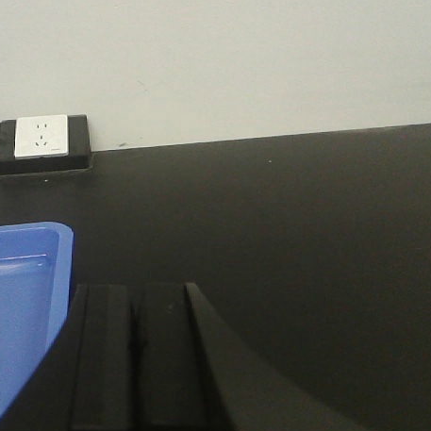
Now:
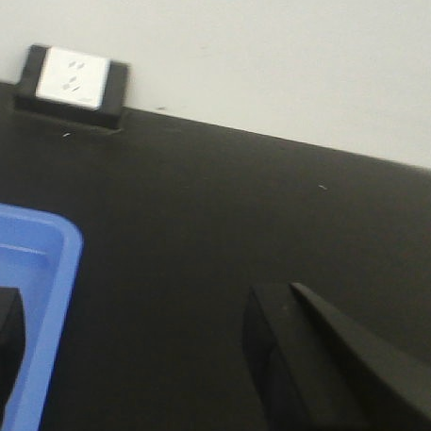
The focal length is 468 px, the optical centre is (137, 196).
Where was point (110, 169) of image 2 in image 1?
[88, 193]
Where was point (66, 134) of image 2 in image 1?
[46, 180]
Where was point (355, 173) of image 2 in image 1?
[297, 147]
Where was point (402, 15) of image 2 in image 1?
[286, 14]
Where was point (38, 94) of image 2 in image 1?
[15, 157]
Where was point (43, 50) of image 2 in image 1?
[11, 122]
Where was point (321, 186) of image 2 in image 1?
[270, 162]
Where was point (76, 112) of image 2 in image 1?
[50, 162]
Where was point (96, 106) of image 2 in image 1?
[66, 152]
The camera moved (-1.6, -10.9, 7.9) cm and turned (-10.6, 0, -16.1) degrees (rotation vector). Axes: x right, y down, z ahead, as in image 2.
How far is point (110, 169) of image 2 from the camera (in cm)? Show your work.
Same point in image 1: (88, 193)
Lens distortion: small
With the camera's turn undone = (88, 193) rotated by (10.6, 0, 16.1) degrees = (102, 93)
Parallax in y = 93 − 169 = -76 px
Pixels from centre = 93 − 196 = -103 px
Depth = (focal length × move down − pixels from centre × move ahead) ÷ parallax = (468 × (-10.9) − (-103) × 7.9) ÷ (-76) = (-5101.2 − (-813.7)) ÷ (-76) = -4287.5 ÷ (-76) = 56.4 cm
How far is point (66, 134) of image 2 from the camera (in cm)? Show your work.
Same point in image 1: (46, 180)
Lens distortion: small
With the camera's turn undone = (46, 180) rotated by (10.6, 0, 16.1) degrees = (64, 67)
Parallax in y = 67 − 134 = -67 px
Pixels from centre = 67 − 196 = -129 px
Depth = (focal length × move down − pixels from centre × move ahead) ÷ parallax = (468 × (-10.9) − (-129) × 7.9) ÷ (-67) = (-5101.2 − (-1019.1)) ÷ (-67) = -4082.1 ÷ (-67) = 60.9 cm
